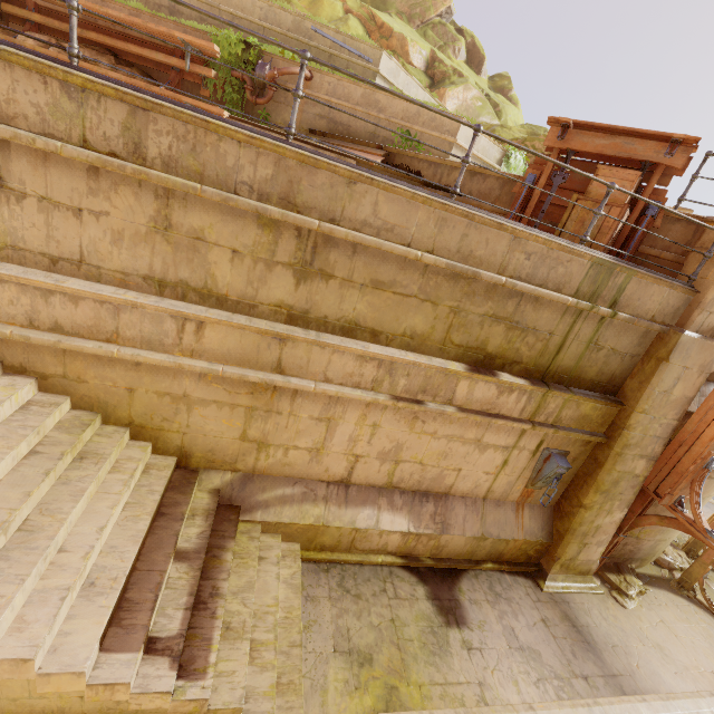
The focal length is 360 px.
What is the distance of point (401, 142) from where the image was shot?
9.95 metres

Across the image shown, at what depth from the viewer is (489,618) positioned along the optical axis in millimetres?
6086

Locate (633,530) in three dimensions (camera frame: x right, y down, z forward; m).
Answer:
(5.86, 3.68, 7.57)

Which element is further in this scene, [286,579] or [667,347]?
[667,347]

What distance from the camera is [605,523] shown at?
689cm

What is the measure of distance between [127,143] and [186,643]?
5376 mm

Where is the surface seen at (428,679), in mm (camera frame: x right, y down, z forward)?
(1008, 4523, 5000)

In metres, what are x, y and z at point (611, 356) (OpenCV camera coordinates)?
(4.35, -0.01, 6.09)

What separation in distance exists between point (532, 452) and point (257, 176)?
247 inches

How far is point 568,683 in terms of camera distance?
551 cm

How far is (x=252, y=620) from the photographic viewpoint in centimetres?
457

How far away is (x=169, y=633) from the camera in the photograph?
3.73 meters

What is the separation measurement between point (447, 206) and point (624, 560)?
344 inches

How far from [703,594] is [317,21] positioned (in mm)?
17718

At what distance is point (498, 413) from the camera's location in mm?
5977

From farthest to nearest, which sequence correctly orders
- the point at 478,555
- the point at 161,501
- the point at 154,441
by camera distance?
the point at 478,555, the point at 154,441, the point at 161,501

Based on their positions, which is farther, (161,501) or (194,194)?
(161,501)

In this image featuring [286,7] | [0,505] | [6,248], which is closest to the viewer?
[0,505]

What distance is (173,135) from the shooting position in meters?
3.83

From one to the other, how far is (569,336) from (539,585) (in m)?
4.95

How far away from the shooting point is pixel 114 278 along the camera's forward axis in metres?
4.34

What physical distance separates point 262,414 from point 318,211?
115 inches

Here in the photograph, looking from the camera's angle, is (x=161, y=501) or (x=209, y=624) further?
(x=161, y=501)
